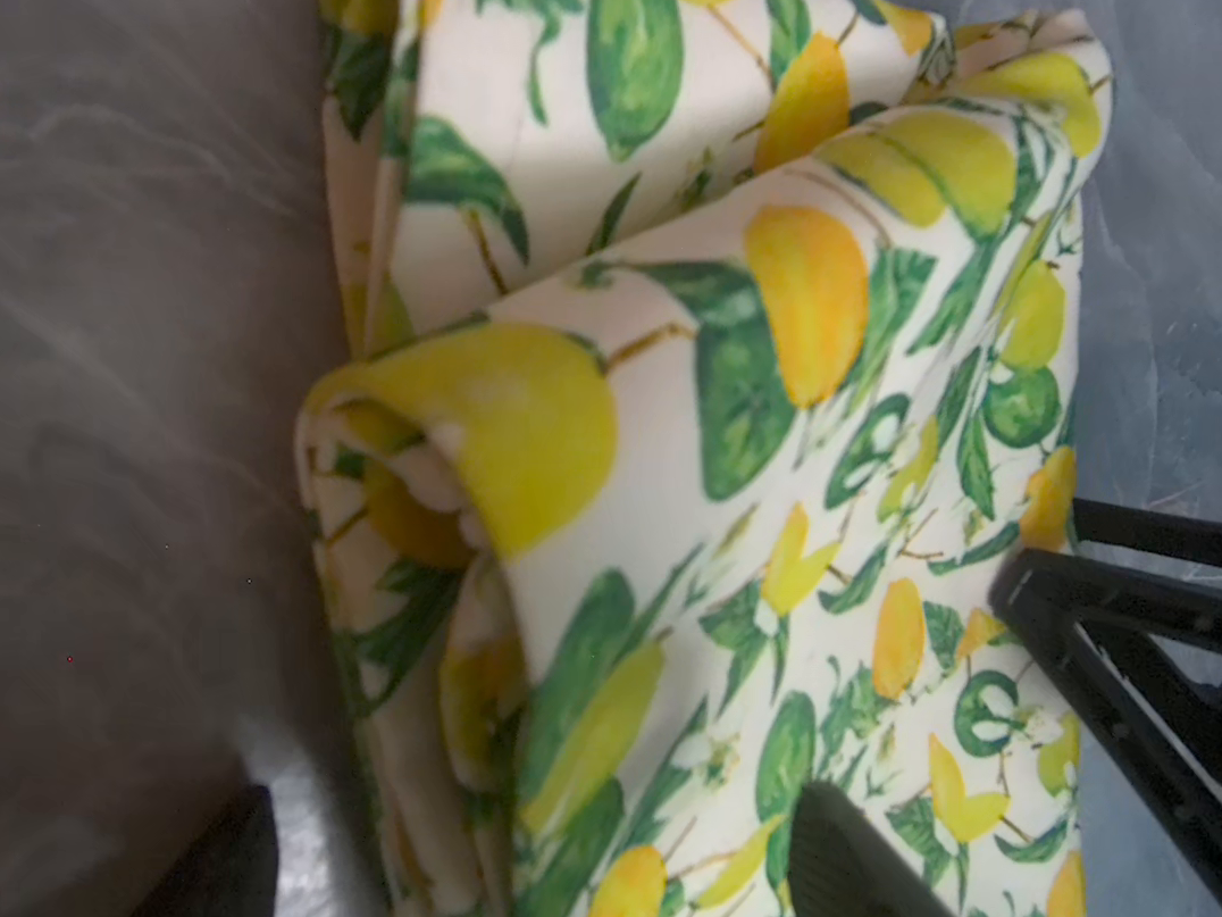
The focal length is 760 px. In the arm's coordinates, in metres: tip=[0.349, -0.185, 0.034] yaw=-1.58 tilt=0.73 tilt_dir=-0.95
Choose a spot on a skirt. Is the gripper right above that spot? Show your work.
Skirt: at (716, 431)
Going straight down, the gripper lands at: (533, 834)
Error right in the image ≈ 0.007 m
Error up in the image ≈ 0.048 m
Image right, in the arm's axes = (cos(yaw), sin(yaw)) = (cos(-1.58), sin(-1.58)) = (-0.009, -1.000)
Image up, in the arm's axes = (-sin(yaw), cos(yaw)) = (1.000, -0.009)
Move = error right × image right + error up × image up = 0.007 × (-0.009, -1.000) + 0.048 × (1.000, -0.009) = (0.048, -0.007) m
New position = tip + move = (0.349, -0.185) + (0.048, -0.007) = (0.397, -0.192) m
Length of the move = √(0.048² + (-0.007)²) = 0.049 m
Lined up (within 0.02 m)? 0.049 ≥ 0.02, so no
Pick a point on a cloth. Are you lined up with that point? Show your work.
Cloth: at (726, 752)
Going straight down, the gripper lands at: (533, 834)
Error right in the image ≈ 0.036 m
Error up in the image ≈ -0.002 m
Image right, in the arm's axes = (cos(yaw), sin(yaw)) = (cos(-1.58), sin(-1.58)) = (-0.009, -1.000)
Image up, in the arm's axes = (-sin(yaw), cos(yaw)) = (1.000, -0.009)
Move = error right × image right + error up × image up = 0.036 × (-0.009, -1.000) + (-0.002) × (1.000, -0.009) = (-0.002, -0.036) m
New position = tip + move = (0.349, -0.185) + (-0.002, -0.036) = (0.347, -0.221) m
Length of the move = √((-0.002)² + (-0.036)²) = 0.036 m
Lined up (within 0.02 m)? 0.036 ≥ 0.02, so no
